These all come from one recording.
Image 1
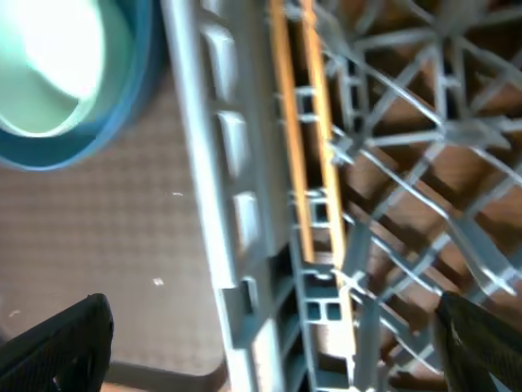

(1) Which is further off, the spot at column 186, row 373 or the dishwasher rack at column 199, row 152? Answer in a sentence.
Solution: My answer is the spot at column 186, row 373.
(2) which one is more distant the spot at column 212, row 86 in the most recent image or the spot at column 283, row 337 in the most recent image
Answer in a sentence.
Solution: The spot at column 283, row 337 in the most recent image is deeper.
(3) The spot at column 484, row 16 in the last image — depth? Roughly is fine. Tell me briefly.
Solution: 171 mm or so.
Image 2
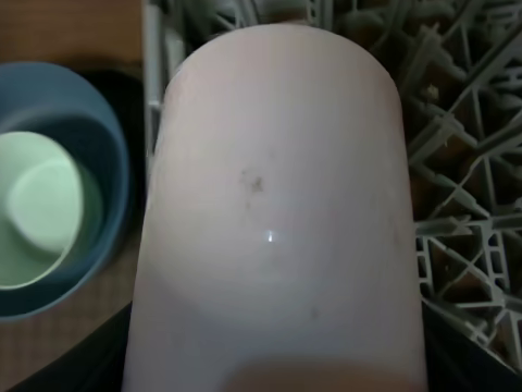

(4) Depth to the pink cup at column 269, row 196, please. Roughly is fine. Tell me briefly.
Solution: Roughly 64 mm from the viewpoint.
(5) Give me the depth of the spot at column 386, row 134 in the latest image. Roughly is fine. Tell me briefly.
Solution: Approximately 78 mm.
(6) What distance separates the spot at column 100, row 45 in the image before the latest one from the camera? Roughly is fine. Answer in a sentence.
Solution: The depth is 211 mm.
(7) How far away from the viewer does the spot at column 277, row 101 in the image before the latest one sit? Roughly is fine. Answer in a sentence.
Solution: The camera is 213 mm from the spot at column 277, row 101 in the image before the latest one.
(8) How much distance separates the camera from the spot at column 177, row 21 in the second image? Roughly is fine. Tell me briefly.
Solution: Roughly 243 mm from the viewpoint.
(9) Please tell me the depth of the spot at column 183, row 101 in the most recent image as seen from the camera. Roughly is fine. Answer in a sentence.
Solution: It's roughly 81 mm from the lens.
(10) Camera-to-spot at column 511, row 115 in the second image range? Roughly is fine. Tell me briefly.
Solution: 244 mm or so.
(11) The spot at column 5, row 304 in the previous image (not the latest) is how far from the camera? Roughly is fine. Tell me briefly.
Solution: About 363 mm.
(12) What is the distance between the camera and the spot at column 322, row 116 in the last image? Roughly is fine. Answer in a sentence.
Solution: Its depth is about 70 mm.
